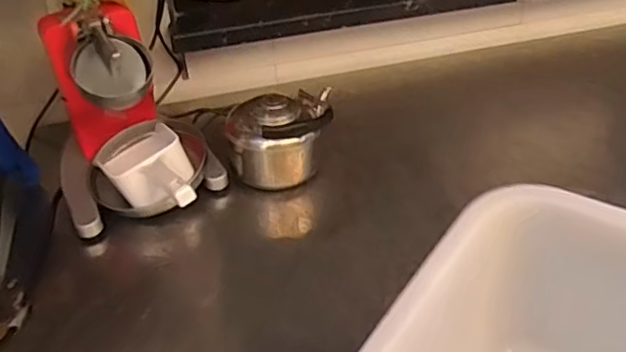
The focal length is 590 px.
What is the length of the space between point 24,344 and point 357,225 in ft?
1.60

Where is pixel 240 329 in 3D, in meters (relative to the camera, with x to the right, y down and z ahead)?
(-0.097, 0.207, 0.797)

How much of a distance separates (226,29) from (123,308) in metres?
0.60

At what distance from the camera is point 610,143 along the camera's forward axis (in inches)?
44.32

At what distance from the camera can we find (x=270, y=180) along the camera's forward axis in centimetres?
100.2

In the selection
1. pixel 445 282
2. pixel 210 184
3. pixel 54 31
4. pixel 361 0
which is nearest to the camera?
pixel 445 282

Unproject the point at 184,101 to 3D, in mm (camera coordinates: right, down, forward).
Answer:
(-270, -157, 1247)

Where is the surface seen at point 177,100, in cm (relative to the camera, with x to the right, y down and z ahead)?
(-28.2, -15.8, 123.5)

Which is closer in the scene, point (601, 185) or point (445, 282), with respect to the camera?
point (445, 282)

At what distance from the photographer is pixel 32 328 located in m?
0.78

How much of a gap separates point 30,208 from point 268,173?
0.39m

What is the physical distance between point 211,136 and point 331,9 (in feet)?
1.16

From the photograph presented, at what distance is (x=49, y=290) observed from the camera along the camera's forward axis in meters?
0.85

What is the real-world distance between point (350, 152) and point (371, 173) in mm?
60

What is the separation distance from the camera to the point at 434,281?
45.8 cm

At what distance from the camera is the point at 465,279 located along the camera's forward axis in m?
0.48

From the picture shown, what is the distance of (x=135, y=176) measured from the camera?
92.3 cm

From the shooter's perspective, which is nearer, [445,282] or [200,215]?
[445,282]

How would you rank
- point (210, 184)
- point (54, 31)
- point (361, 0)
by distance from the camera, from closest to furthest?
point (54, 31), point (210, 184), point (361, 0)

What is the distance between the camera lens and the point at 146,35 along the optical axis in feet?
3.63

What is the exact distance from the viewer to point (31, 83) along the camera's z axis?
1.37m

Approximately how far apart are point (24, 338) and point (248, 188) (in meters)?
0.41

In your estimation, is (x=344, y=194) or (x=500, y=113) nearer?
(x=344, y=194)
